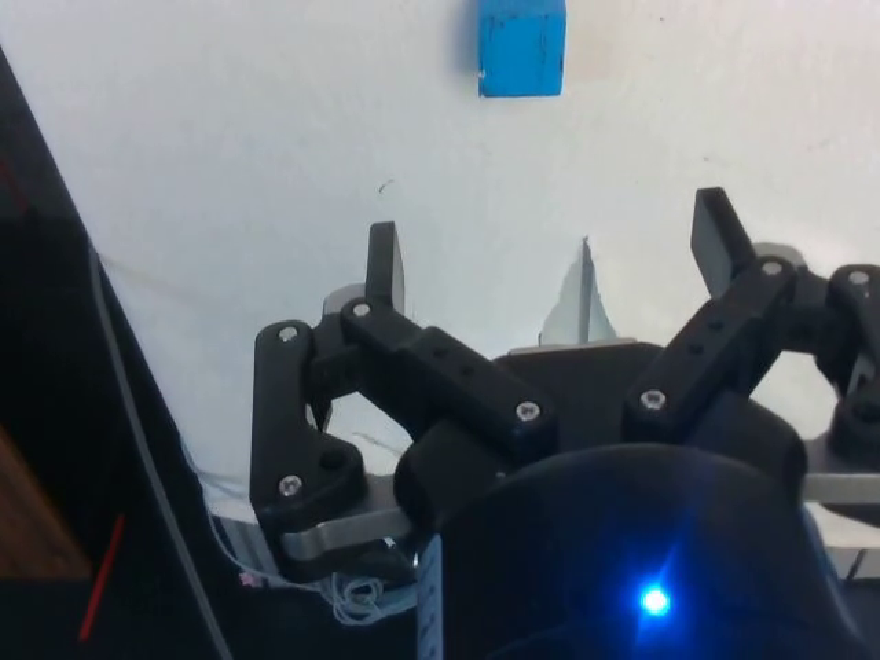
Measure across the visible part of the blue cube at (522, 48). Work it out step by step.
True span ≈ 4.9 cm
Edge pixels: (476, 48), (564, 48)
Span in pixels = 564 - 476 = 88 px
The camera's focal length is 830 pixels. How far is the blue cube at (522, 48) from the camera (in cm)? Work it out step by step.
Depth = focal length · true span / span in pixels = 830 · 4.9 / 88 = 46.2 cm
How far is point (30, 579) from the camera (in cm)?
113.8
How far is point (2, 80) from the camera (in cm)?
143.5
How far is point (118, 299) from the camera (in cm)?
68.9
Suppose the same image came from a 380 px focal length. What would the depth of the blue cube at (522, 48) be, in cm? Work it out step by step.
Depth = focal length · true span / span in pixels = 380 · 4.9 / 88 = 21.2 cm
